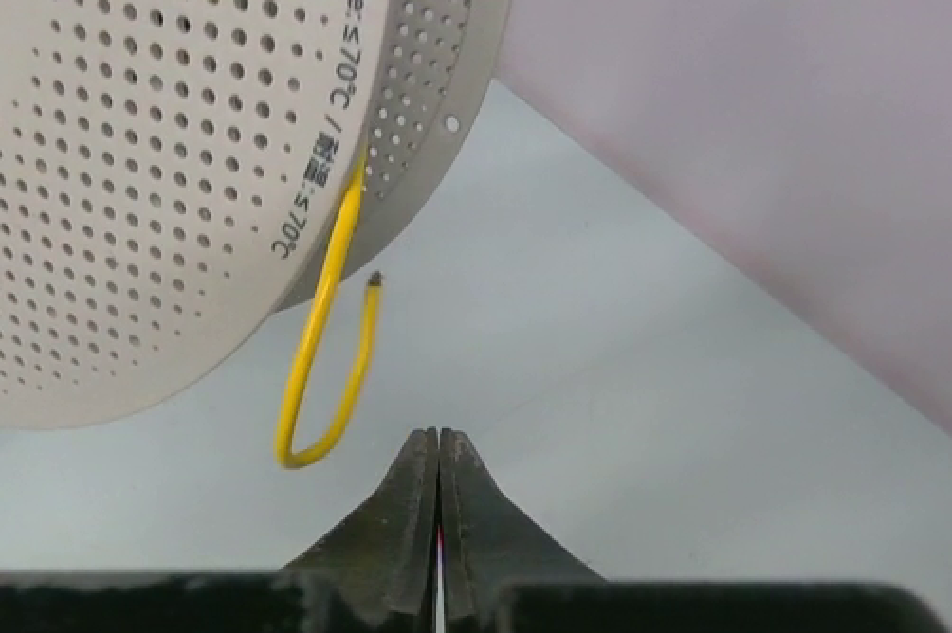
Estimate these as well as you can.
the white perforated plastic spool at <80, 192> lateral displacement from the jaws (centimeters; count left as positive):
+6.2
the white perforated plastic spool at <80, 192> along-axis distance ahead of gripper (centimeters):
2.3
